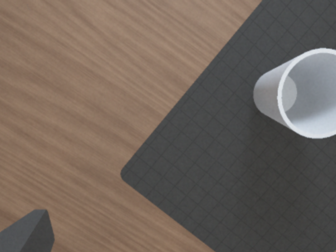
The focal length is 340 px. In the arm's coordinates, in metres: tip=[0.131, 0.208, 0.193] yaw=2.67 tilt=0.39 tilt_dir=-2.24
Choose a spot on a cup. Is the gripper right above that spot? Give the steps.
Cup: pixel (312, 93)
Where the gripper would land: (164, 133)
Offset right in the image ~ 0.141 m
Offset up in the image ~ 0.042 m
Image right, in the arm's axes = (cos(yaw), sin(yaw)) = (cos(2.67), sin(2.67)) = (-0.891, 0.454)
Image up, in the arm's axes = (-sin(yaw), cos(yaw)) = (-0.454, -0.891)
Move = offset right * image right + offset up * image up = 0.141 * (-0.891, 0.454) + 0.042 * (-0.454, -0.891) = (-0.145, 0.027) m
Target = tip + move = (0.131, 0.208) + (-0.145, 0.027) = (-0.014, 0.235) m
Distance to move = sqrt((-0.145)**2 + 0.027**2) = 0.147 m
Lined up (within 0.02 m)? 0.147 >= 0.02, so no
